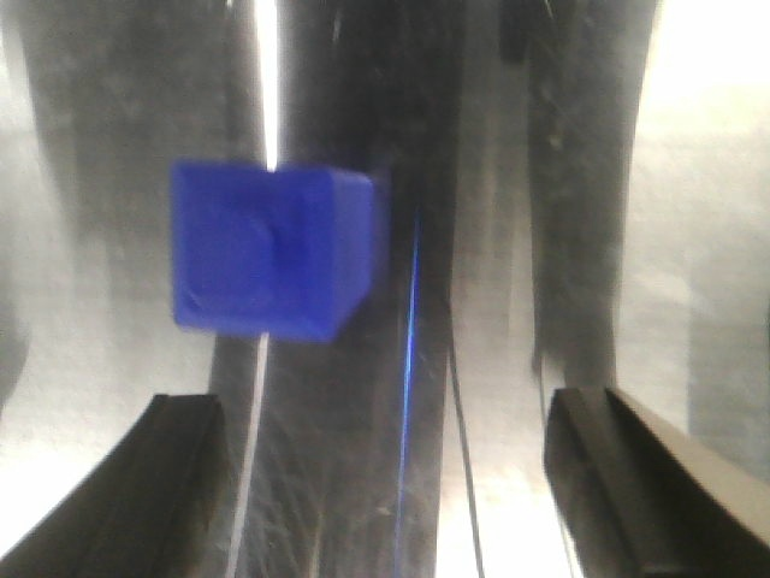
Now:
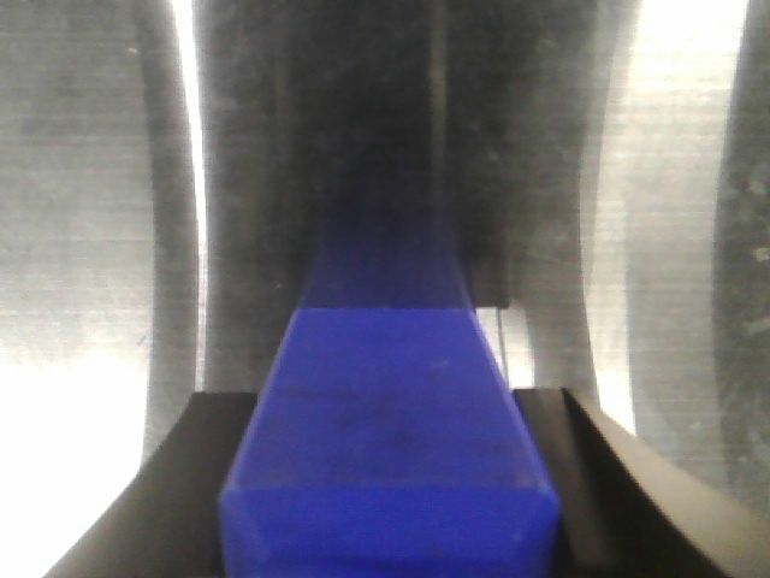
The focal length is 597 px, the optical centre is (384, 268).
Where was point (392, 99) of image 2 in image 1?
[319, 39]
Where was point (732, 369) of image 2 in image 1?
[542, 224]
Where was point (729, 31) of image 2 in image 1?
out of view
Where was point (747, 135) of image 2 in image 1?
[538, 64]
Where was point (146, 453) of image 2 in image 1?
[159, 269]
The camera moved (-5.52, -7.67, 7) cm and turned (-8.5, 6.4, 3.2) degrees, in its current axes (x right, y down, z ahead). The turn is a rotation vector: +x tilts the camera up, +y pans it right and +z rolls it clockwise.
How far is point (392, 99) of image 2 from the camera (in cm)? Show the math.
In image 1: (319, 39)
Lens distortion: small
With the camera's turn undone = (319, 39) rotated by (8.5, -6.4, -3.2) degrees = (226, -69)
Shift in y = -69 - 99 = -168 px
Pixels from centre = -69 - 268 = -337 px
Depth = (focal length * move down - pixels from centre * move ahead) / shift = (597 * (-7.67) - (-337) * 7) / (-168) = (-4578.99 - (-2359)) / (-168) = -2219.99 / (-168) = 13.2 cm
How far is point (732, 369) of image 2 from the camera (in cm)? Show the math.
In image 1: (542, 224)
Lens distortion: small
With the camera's turn undone = (542, 224) rotated by (8.5, -6.4, -3.2) degrees = (470, 128)
Shift in x = 470 - 732 = -262 px
Pixels from centre = 470 - 384 = 86 px
Depth = (focal length * move right - pixels from centre * move ahead) / shift = (597 * (-5.52) - 86 * 7) / (-262) = (-3295.44 - 602) / (-262) = -3897.44 / (-262) = 14.9 cm
